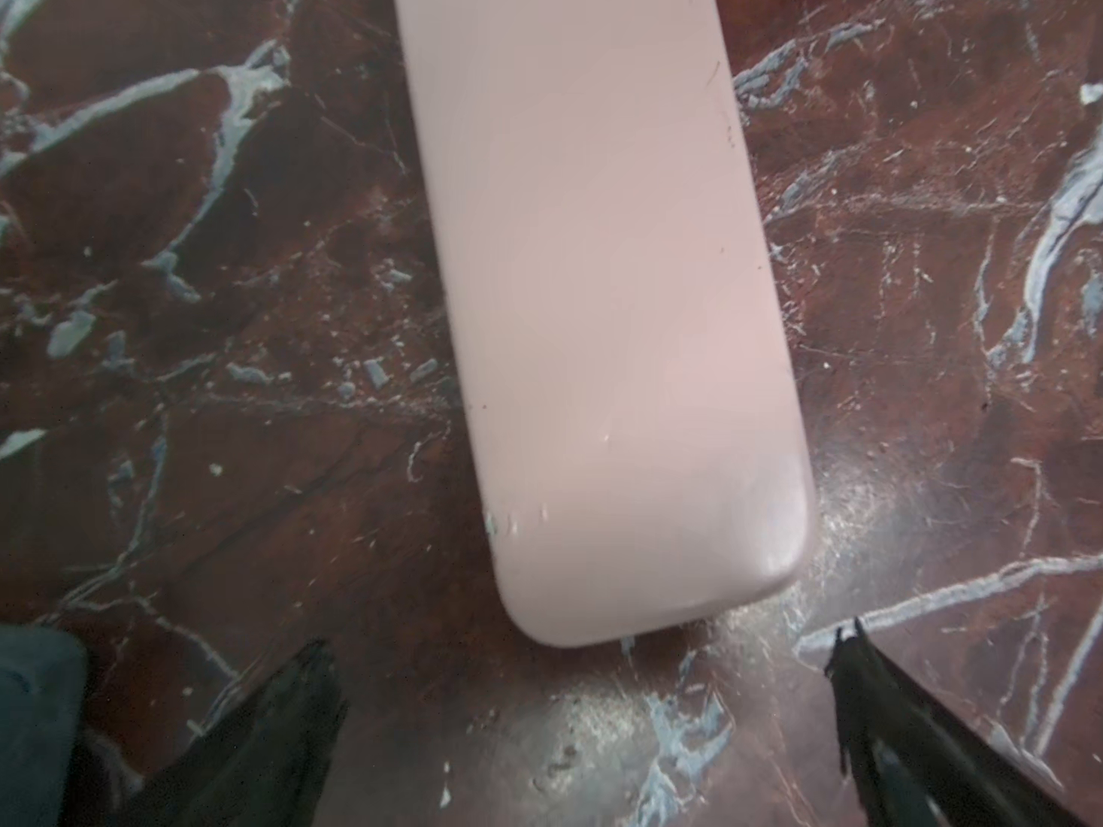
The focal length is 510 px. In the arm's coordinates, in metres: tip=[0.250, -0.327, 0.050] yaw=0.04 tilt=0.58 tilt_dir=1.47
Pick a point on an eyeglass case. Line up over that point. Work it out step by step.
Eyeglass case: at (600, 277)
Spot straight below the gripper: (584, 653)
Error right in the picture ≈ 0.004 m
Error up in the picture ≈ 0.069 m
Picture right, in the arm's axes = (cos(yaw), sin(yaw)) = (cos(0.04), sin(0.04)) = (0.999, 0.040)
Picture up, in the arm's axes = (-sin(yaw), cos(yaw)) = (-0.040, 0.999)
Move = error right · picture right + error up · picture up = 0.004 · (0.999, 0.040) + 0.069 · (-0.040, 0.999) = (0.001, 0.069) m
New position = tip + move = (0.250, -0.327) + (0.001, 0.069) = (0.251, -0.258) m
Length of the move = √(0.001² + 0.069²) = 0.069 m
Lined up before the move (within 0.02 m)? 0.069 ≥ 0.02, so no
